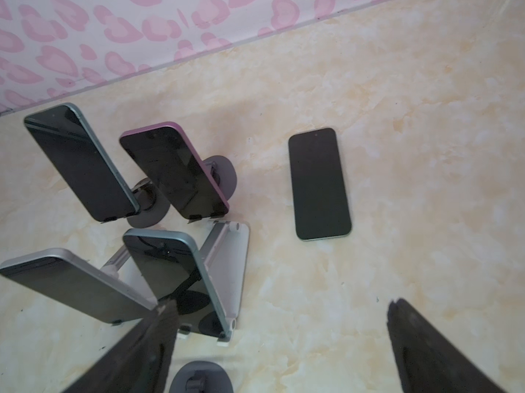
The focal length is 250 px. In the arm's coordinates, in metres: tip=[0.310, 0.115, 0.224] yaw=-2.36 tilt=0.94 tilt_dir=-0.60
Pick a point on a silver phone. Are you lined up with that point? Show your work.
Silver phone: at (50, 271)
Where the gripper would land, going straight down: (326, 304)
Error right in the image ≈ -0.237 m
Error up in the image ≈ 0.030 m
Image right, in the arm's axes = (cos(yaw), sin(yaw)) = (cos(-2.36), sin(-2.36)) = (-0.710, -0.704)
Image up, in the arm's axes = (-sin(yaw), cos(yaw)) = (0.704, -0.710)
Move = error right × image right + error up × image up = -0.237 × (-0.710, -0.704) + 0.030 × (0.704, -0.710) = (0.189, 0.146) m
Target = tip + move = (0.310, 0.115) + (0.189, 0.146) = (0.499, 0.261) m
Length of the move = √(0.189² + 0.146²) = 0.239 m
Lined up (within 0.02 m)? 0.239 ≥ 0.02, so no
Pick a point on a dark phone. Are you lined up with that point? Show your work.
Dark phone: at (60, 130)
Where the gripper would land, going straight down: (326, 304)
Error right in the image ≈ -0.273 m
Error up in the image ≈ 0.172 m
Image right, in the arm's axes = (cos(yaw), sin(yaw)) = (cos(-2.36), sin(-2.36)) = (-0.710, -0.704)
Image up, in the arm's axes = (-sin(yaw), cos(yaw)) = (0.704, -0.710)
Move = error right × image right + error up × image up = -0.273 × (-0.710, -0.704) + 0.172 × (0.704, -0.710) = (0.315, 0.070) m
Target = tip + move = (0.310, 0.115) + (0.315, 0.070) = (0.625, 0.185) m
Length of the move = √(0.315² + 0.070²) = 0.323 m
Lined up (within 0.02 m)? 0.323 ≥ 0.02, so no
